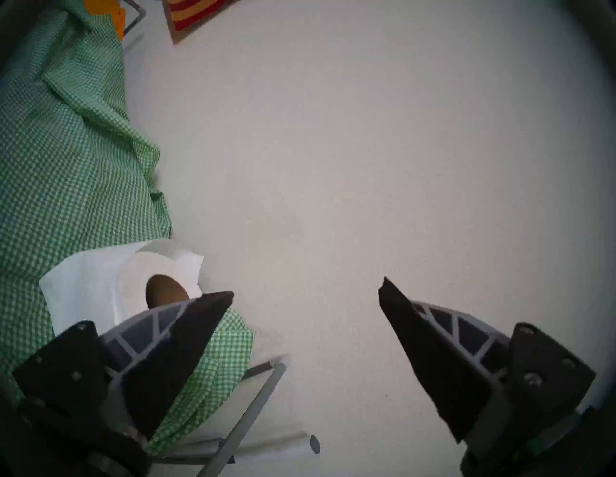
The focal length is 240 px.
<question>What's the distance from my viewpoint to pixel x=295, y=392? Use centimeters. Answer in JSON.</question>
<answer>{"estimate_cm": 36.6}</answer>
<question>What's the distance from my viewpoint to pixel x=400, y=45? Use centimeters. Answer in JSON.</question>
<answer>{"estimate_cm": 33.6}</answer>
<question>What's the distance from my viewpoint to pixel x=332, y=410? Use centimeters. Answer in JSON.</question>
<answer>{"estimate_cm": 35.0}</answer>
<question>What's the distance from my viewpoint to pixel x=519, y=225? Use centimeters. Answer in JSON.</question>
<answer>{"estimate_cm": 29.2}</answer>
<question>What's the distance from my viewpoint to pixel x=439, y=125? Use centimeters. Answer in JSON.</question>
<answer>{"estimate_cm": 32.2}</answer>
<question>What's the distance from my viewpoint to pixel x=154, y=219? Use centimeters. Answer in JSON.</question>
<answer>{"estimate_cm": 33.7}</answer>
